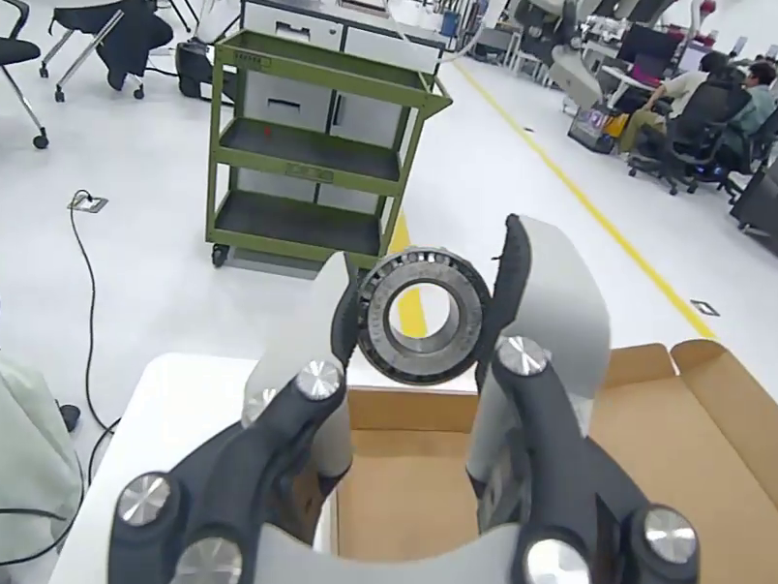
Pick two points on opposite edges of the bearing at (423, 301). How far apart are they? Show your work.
Actual size ≈ 3.5 cm
Endpoints: (404, 384), (436, 250)
Apparent size = sqrt((436 - 404)^2 + (384 - 250)^2) = 138 px
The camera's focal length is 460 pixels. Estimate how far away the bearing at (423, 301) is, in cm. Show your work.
Depth = focal length * actual size / apparent size = 460 * 3.5 / 138 = 11.7 cm
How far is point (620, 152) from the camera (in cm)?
420.2
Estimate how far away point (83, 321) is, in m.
1.347
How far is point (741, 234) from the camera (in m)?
3.476
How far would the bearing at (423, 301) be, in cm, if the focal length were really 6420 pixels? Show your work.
Depth = focal length * actual size / apparent size = 6420 * 3.5 / 138 = 162.8 cm
